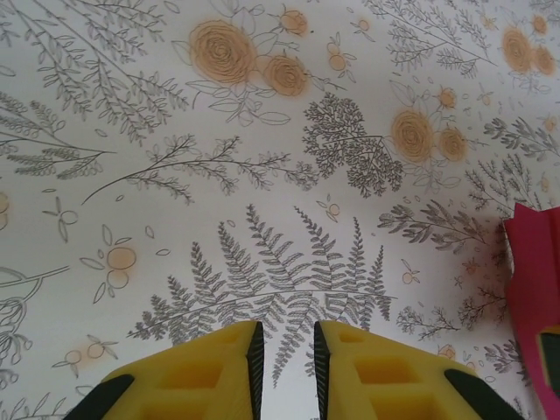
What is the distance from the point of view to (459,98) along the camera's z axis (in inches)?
11.05

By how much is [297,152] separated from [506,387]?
24.5cm

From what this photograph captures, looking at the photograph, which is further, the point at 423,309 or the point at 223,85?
the point at 423,309

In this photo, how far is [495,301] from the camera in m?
0.269

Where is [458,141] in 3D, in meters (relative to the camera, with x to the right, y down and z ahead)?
(0.142, -0.056, 0.274)

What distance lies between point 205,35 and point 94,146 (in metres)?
0.091

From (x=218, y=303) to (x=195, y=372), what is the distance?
0.372ft

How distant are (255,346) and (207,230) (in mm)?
109

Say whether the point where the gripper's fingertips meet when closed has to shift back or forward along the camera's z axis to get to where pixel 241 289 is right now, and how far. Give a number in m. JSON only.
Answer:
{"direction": "forward", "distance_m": 0.095}

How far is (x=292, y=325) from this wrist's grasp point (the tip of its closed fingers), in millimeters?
109

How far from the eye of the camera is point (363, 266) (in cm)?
22.2

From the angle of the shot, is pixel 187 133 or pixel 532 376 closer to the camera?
pixel 187 133

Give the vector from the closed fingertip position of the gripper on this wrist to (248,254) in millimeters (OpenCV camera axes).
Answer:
(-21, -10, 99)

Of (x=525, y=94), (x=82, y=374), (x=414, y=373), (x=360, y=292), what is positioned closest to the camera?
(x=414, y=373)

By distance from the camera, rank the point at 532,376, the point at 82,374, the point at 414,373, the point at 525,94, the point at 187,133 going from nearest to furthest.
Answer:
the point at 414,373 < the point at 82,374 < the point at 187,133 < the point at 532,376 < the point at 525,94

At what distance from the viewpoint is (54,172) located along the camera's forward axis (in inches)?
6.28

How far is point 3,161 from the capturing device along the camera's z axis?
0.499 feet

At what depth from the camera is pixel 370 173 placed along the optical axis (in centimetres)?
23.4

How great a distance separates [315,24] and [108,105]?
0.145 meters

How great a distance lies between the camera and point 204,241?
0.183m

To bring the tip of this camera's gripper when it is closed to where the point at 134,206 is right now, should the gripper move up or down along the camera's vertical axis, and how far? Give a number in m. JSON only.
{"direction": "up", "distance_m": 0.037}

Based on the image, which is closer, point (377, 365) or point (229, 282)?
point (377, 365)

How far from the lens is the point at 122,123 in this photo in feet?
0.571

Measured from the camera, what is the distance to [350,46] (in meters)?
0.241

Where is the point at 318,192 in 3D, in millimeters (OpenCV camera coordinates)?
(22, -11, 216)

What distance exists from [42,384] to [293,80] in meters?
0.207

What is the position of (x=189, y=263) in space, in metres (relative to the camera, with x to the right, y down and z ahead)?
(-0.049, 0.028, 0.179)
